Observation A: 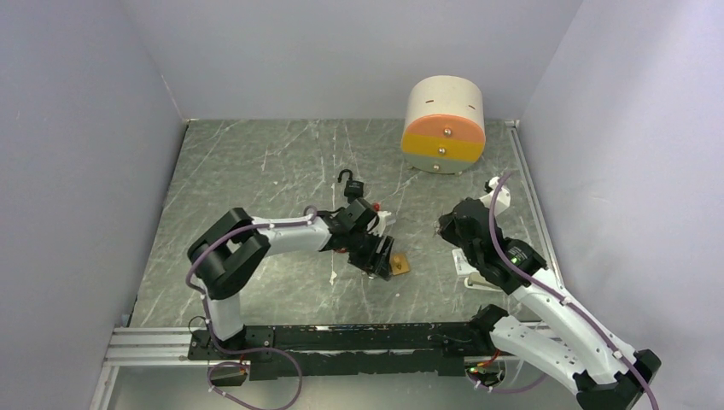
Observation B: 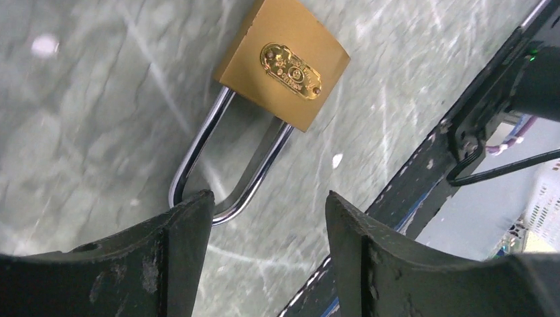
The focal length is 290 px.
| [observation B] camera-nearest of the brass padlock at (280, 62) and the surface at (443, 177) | The brass padlock at (280, 62). |
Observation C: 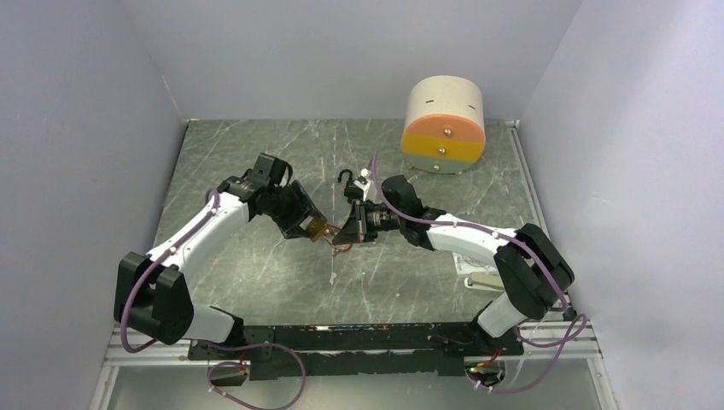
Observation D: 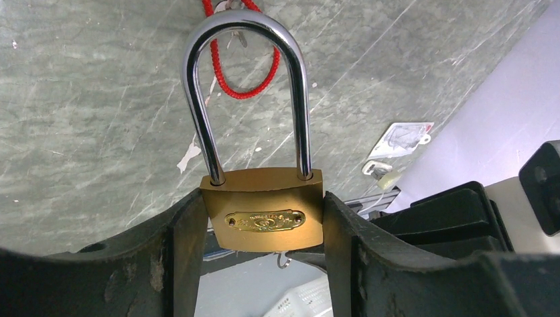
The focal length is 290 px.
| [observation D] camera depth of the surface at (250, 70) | 0.256 m. |
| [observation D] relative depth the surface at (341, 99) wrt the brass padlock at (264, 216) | 0.225 m. |
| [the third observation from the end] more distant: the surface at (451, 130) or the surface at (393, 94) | The surface at (451, 130). |
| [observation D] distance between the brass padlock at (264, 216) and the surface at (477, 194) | 0.137 m. |
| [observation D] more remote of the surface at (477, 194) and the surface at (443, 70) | The surface at (443, 70). |
